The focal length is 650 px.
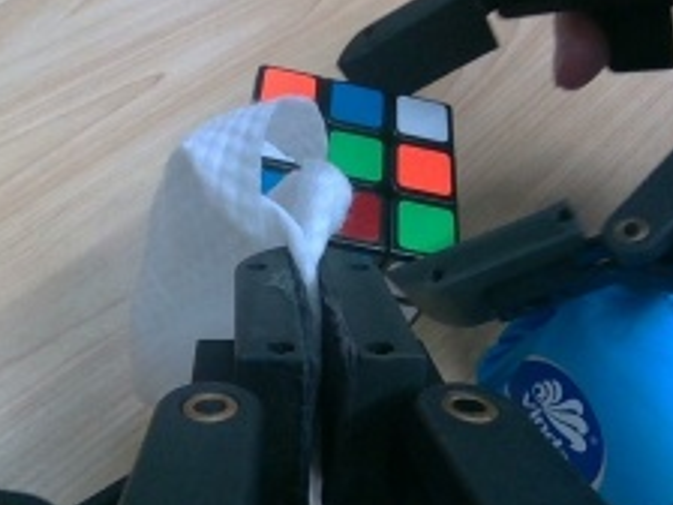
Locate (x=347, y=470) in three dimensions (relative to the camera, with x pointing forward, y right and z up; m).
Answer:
(0.077, 0.001, -0.026)

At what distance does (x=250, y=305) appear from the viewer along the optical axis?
0.273 feet

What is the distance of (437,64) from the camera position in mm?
194

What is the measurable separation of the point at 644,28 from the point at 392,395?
0.15 m

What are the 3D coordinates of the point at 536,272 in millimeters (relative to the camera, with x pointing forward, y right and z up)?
(143, 41, -4)

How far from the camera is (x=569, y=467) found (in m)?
0.06

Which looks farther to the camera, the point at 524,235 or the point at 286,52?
the point at 286,52

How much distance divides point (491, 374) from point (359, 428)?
0.13 m

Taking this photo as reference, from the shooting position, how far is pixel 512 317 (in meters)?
0.15

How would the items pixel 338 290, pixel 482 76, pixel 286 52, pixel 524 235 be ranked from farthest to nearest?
pixel 482 76, pixel 286 52, pixel 524 235, pixel 338 290

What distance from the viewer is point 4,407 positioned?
0.17 m

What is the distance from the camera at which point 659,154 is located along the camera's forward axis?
295mm

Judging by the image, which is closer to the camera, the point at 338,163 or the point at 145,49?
the point at 338,163

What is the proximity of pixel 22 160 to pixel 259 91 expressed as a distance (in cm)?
9.1

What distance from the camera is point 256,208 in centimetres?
9.7

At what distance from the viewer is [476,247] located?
0.14 m

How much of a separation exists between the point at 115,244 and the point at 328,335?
13.6cm

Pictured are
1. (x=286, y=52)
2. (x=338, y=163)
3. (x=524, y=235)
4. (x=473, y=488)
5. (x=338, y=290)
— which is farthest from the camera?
(x=286, y=52)

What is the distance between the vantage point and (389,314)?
0.278ft

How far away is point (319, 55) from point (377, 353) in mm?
218

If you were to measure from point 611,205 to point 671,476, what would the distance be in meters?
0.15

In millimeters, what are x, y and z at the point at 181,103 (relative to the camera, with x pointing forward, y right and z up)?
(241, -58, 55)

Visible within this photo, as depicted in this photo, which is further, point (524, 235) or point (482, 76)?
point (482, 76)
